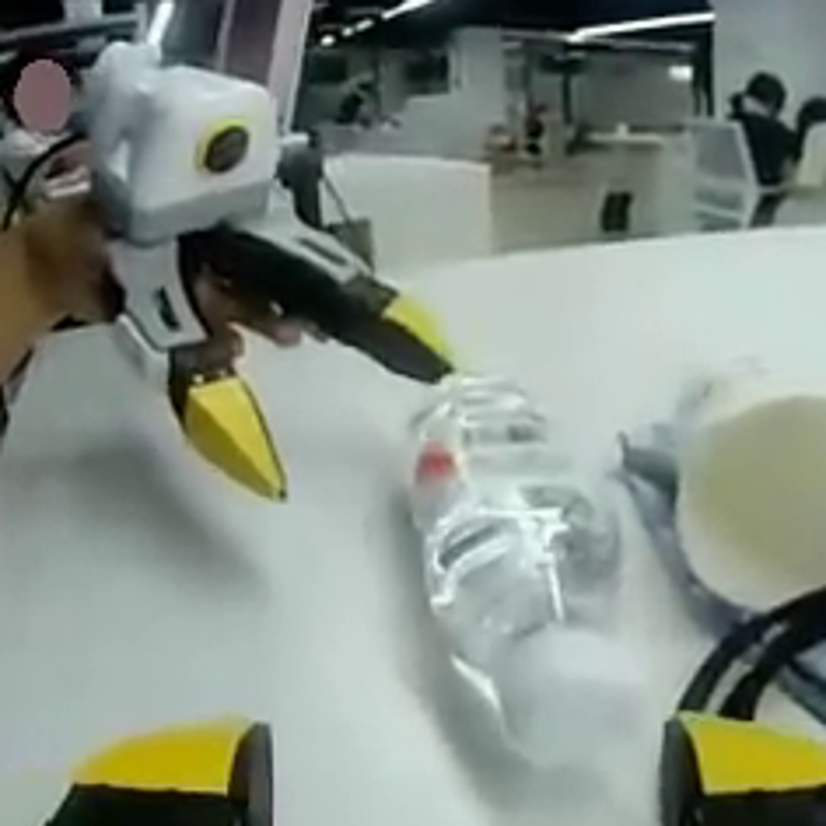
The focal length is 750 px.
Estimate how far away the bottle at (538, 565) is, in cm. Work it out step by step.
True span ≈ 5.1 cm
Opposite edges: (430, 586), (619, 551)
Span in pixels = √((619 − 430)² + (586 − 551)²) = 192 px
Distance = focal length × true span ÷ span in pixels = 750 × 5.1 ÷ 192 = 19.9 cm
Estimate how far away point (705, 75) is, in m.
4.80
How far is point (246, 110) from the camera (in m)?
0.28
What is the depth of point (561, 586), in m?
0.18
